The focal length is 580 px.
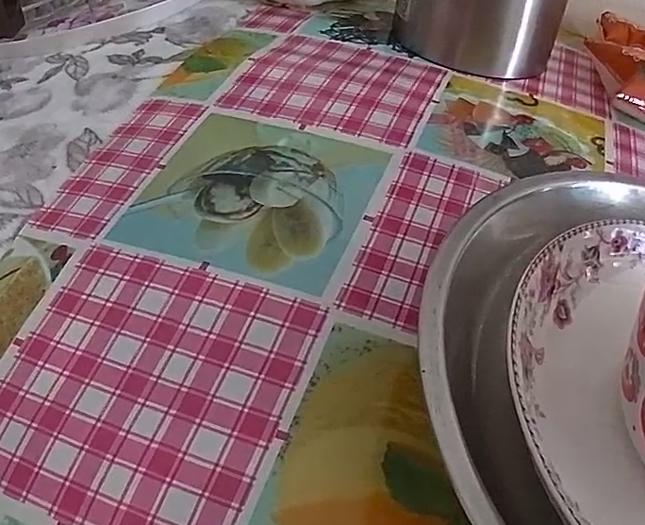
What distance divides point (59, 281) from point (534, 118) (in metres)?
0.306

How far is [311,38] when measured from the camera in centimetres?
43.0

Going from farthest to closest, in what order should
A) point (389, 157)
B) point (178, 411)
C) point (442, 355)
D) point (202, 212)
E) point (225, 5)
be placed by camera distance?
point (225, 5), point (389, 157), point (202, 212), point (178, 411), point (442, 355)

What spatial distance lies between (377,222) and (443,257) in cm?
9.6

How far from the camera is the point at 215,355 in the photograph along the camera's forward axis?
23.0cm

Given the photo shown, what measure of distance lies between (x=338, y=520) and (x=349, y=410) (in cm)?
4.4

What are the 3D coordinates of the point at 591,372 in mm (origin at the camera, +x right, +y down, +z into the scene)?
(100, 37, 197)

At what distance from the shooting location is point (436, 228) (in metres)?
0.287

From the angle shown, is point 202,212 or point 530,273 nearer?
point 530,273

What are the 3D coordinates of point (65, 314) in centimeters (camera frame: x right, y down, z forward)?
(-11.5, 1.8, 24.3)

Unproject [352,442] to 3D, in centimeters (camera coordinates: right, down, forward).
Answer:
(1.1, 6.6, 20.6)

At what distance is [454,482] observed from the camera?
0.439 ft

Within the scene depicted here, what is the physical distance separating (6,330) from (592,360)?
0.249 meters

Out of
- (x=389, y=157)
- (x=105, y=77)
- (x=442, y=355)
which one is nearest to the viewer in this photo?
(x=442, y=355)

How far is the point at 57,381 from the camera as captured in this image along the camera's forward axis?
0.720ft

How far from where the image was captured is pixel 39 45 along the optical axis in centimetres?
42.4

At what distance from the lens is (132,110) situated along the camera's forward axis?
0.354 meters

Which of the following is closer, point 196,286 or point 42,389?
point 42,389

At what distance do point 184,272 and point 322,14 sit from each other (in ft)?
1.007

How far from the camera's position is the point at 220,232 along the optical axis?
0.906ft

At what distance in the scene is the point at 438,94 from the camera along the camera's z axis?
37.6 centimetres

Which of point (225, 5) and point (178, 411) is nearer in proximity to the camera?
point (178, 411)

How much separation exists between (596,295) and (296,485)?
14.0cm
